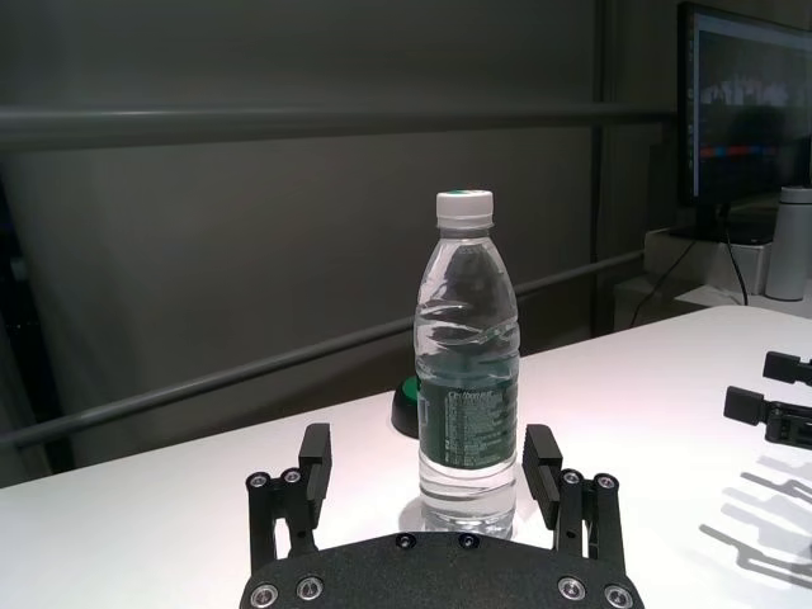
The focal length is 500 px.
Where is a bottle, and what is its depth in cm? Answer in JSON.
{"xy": [466, 317], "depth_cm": 28.3}
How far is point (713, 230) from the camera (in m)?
1.175
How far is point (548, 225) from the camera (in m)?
1.292
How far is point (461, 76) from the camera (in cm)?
104.6
